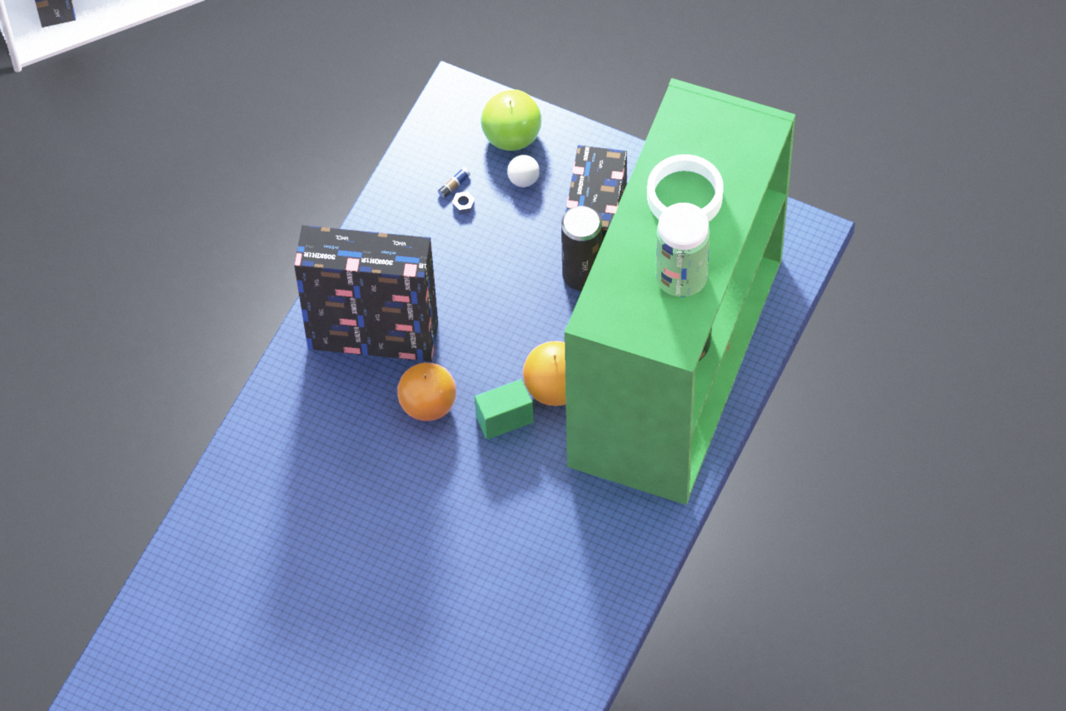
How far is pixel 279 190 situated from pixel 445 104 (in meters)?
0.883

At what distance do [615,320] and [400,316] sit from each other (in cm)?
38.7

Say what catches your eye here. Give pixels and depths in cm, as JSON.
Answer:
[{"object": "box", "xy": [367, 292], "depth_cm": 405.0}, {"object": "jar", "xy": [682, 250], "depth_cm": 373.5}]

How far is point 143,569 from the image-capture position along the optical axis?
4043mm

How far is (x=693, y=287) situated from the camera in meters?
3.807

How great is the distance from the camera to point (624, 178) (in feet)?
13.983

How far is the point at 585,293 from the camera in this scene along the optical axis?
383.2cm

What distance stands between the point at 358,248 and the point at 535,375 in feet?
0.930

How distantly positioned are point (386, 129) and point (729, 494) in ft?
2.852

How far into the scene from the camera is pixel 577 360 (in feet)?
12.640

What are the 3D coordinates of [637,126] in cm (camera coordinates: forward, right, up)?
(526.3, 17.2, 37.5)

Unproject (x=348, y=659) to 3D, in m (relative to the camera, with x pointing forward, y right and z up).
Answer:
(3.976, -0.229, -0.377)

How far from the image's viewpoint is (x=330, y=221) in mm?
5183

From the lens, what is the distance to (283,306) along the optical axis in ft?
16.751

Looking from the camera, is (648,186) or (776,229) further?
(776,229)

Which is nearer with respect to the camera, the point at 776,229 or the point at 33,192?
the point at 776,229

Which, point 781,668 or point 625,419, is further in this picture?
point 781,668

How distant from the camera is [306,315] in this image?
411.9cm
